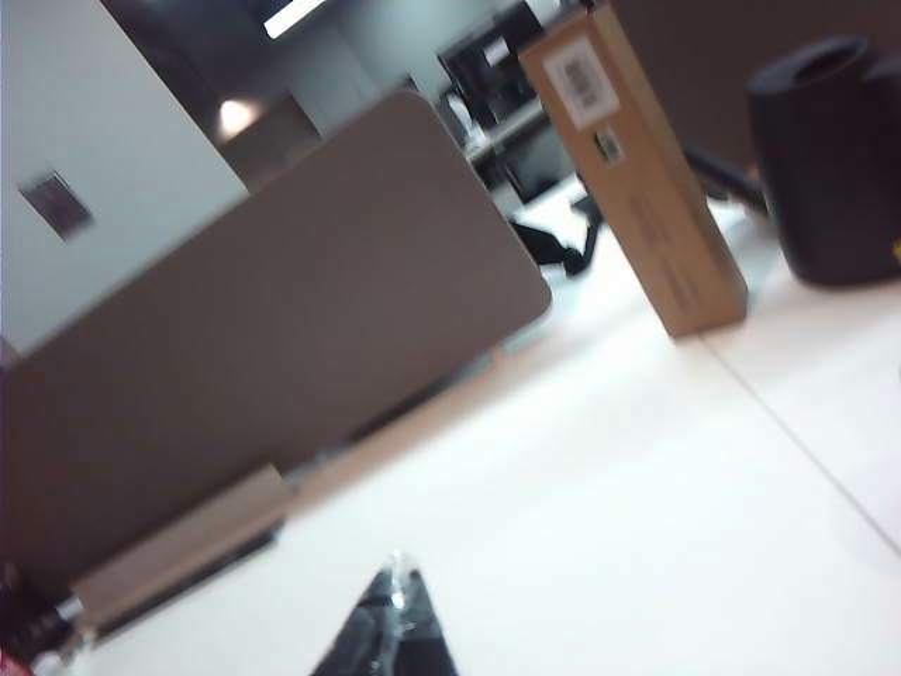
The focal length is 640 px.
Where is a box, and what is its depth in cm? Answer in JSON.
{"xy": [583, 69], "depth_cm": 49.7}
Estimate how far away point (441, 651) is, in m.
0.078
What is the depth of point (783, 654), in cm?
31.0
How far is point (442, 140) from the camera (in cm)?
70.2
